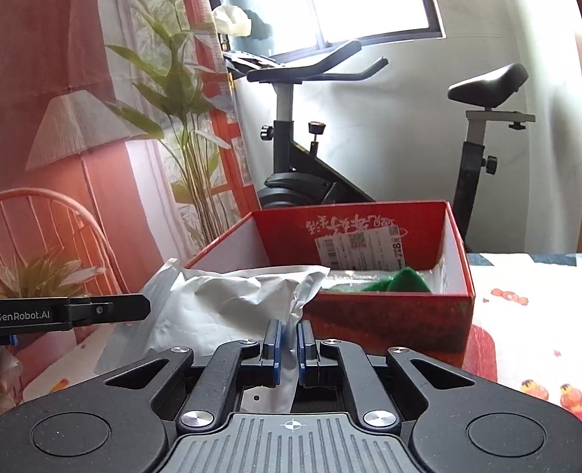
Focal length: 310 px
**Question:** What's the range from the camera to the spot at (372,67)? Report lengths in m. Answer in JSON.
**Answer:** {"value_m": 0.949}

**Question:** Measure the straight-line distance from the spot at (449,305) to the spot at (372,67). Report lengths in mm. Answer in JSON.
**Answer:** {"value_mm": 996}

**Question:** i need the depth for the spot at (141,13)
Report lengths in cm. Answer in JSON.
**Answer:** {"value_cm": 55.0}

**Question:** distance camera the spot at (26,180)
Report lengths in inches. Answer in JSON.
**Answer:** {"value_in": 15.2}

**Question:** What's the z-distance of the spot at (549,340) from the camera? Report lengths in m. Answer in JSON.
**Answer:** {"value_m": 0.268}

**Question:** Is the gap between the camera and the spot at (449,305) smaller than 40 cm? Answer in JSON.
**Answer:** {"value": true}

